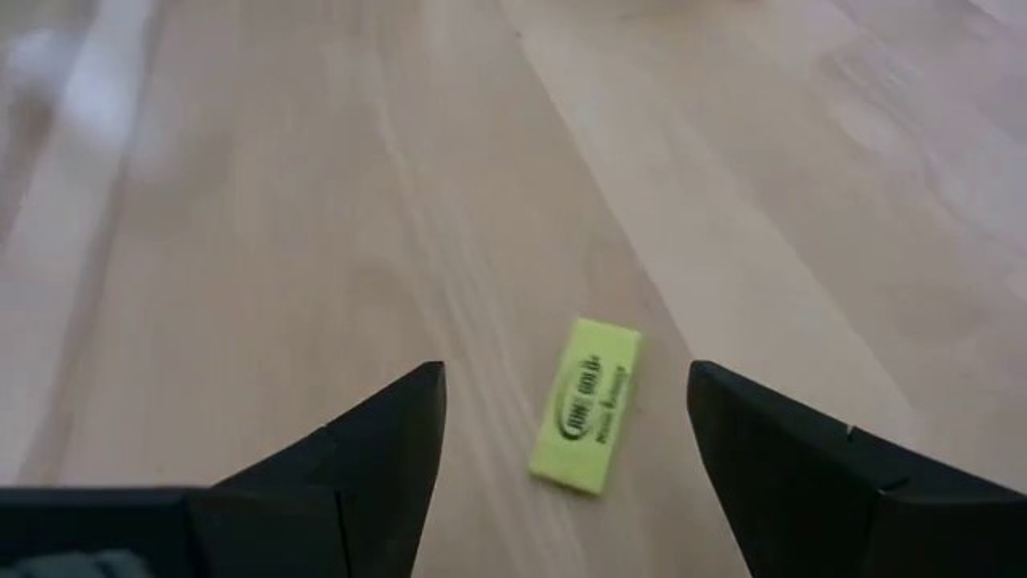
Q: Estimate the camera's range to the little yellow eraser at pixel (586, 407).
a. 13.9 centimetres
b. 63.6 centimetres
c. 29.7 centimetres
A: a.
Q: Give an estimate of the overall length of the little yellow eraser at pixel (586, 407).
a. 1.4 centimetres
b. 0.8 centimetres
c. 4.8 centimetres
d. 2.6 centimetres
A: c.
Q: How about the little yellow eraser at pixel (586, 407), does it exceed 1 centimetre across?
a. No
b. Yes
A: b.
